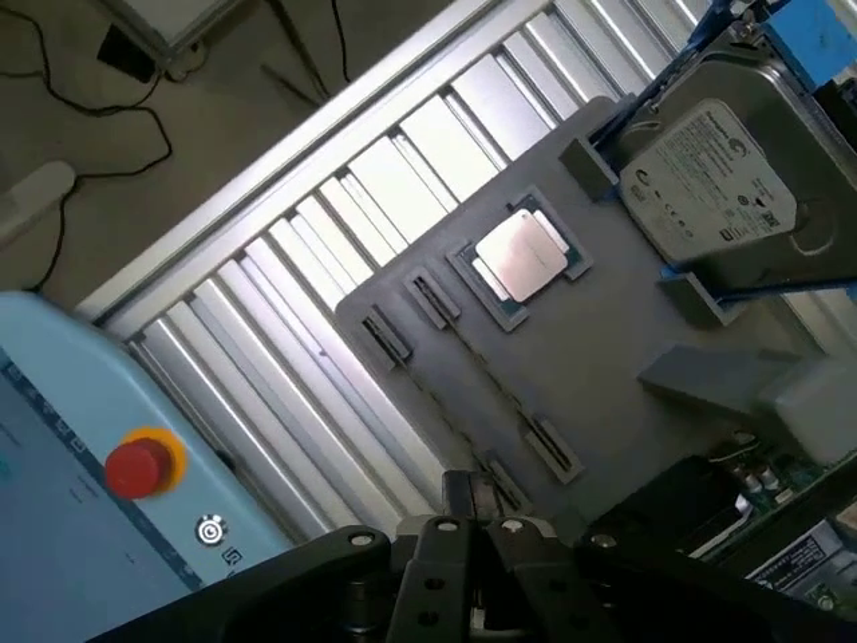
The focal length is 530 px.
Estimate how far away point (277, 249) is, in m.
0.323
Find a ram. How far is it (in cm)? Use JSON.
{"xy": [469, 402], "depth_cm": 31.2}
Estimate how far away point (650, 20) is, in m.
0.317
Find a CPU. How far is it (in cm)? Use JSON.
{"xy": [521, 256], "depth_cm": 29.7}
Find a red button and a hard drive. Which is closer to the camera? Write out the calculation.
Red button: at (138, 465), depth ≈ 26.2 cm
Hard drive: at (710, 174), depth ≈ 21.8 cm
Depths: 21.8 < 26.2
Closer to the camera: hard drive
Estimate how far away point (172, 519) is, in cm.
28.3
